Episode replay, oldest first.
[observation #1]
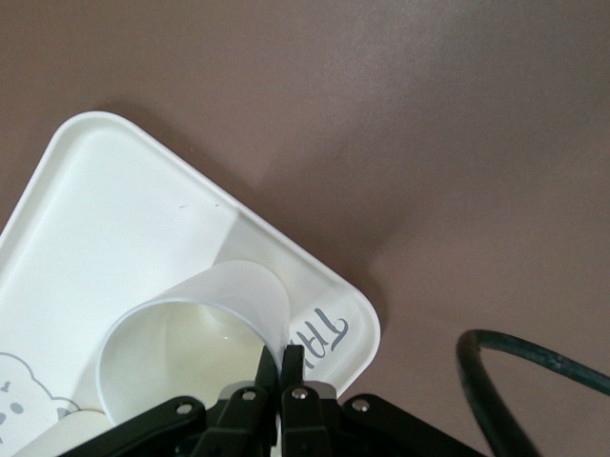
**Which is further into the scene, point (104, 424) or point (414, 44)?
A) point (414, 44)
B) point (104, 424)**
B

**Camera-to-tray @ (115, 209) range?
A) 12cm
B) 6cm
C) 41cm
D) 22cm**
D

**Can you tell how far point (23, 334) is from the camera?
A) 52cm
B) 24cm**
B

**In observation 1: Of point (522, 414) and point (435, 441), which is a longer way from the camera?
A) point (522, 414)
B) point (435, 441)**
A

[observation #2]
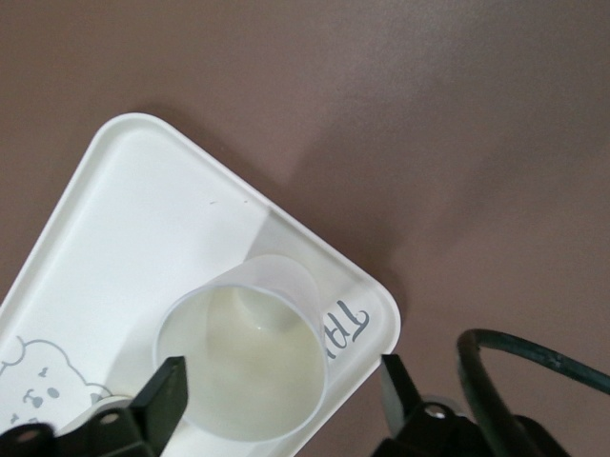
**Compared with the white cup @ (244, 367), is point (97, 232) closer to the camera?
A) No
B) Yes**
A

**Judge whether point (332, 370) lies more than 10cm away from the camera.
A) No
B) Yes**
B

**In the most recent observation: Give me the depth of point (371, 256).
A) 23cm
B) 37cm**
A

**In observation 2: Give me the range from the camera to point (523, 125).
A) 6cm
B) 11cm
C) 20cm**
C

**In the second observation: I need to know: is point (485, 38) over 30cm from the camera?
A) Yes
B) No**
B

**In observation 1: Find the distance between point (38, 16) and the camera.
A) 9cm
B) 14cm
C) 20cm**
C

